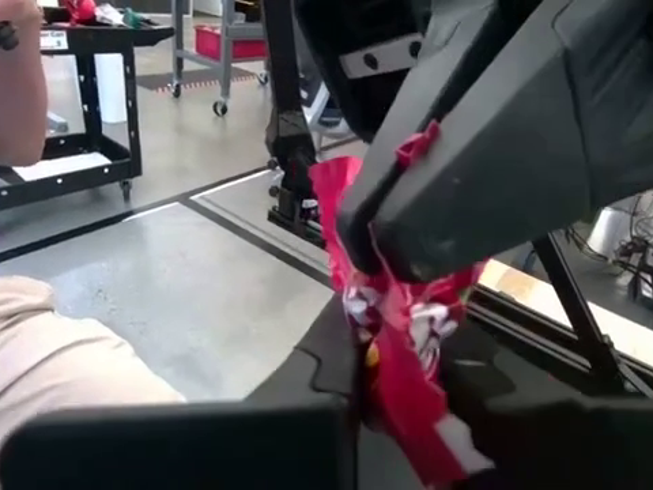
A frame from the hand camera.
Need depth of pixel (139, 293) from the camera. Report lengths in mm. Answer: 1824 mm.
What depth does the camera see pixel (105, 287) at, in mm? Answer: 1822 mm.
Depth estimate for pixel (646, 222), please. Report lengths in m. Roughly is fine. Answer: 2.37 m.
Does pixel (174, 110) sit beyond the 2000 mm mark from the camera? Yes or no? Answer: Yes.
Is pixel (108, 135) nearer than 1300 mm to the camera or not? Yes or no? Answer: No.
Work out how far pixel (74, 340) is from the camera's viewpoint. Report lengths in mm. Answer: 589 mm.
